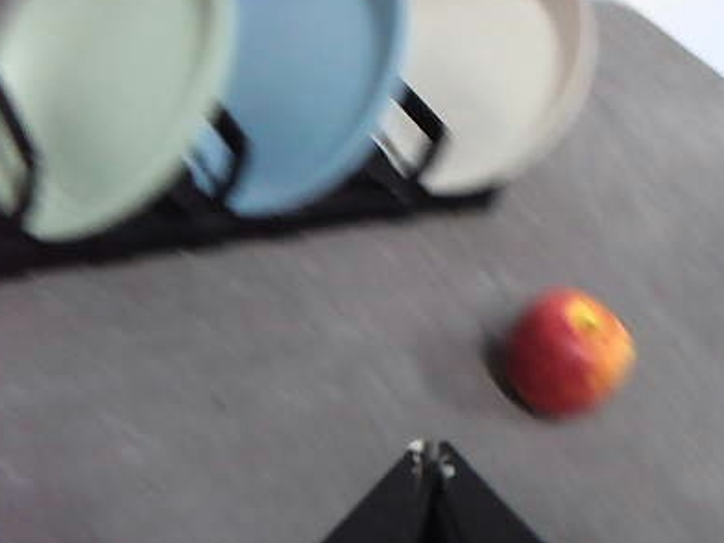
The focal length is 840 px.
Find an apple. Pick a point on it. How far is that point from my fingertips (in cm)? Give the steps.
Where the fingertips would meet: at (430, 471), depth ≈ 13.3 cm
Apple: at (571, 351), depth ≈ 48.5 cm
Forward = object depth - fingertip depth = 48.5 - 13.3 = 35.2 cm
Right of the fingertips ≈ 8.1 cm
Down from the fingertips ≈ 0.2 cm
Total distance = √(forward² + right² + down²) = √(35.2² + 8.1² + 0.2²) = 36.1 cm
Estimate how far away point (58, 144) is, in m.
0.491
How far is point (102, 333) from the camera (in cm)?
45.5
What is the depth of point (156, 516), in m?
0.388
